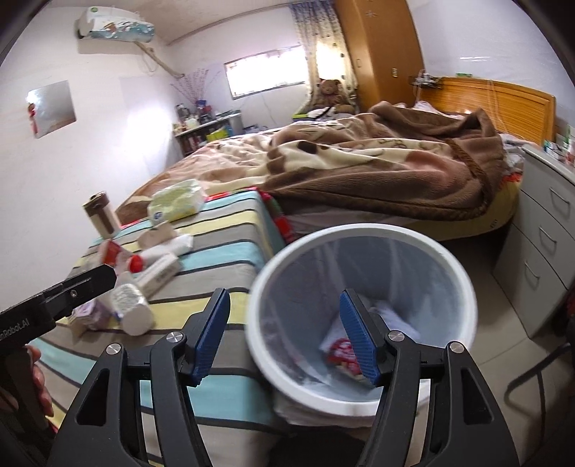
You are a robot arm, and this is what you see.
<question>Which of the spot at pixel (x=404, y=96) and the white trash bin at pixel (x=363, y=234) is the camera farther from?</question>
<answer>the spot at pixel (x=404, y=96)</answer>
